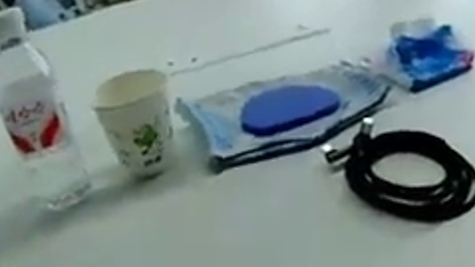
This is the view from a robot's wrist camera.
From the image, estimate how long the paper cup really is. Give it in cm. Answer: It comes to about 9.7 centimetres.
Does a 2 centimetres opening suffice to grasp the paper cup across its width? (Y/N) Answer: N
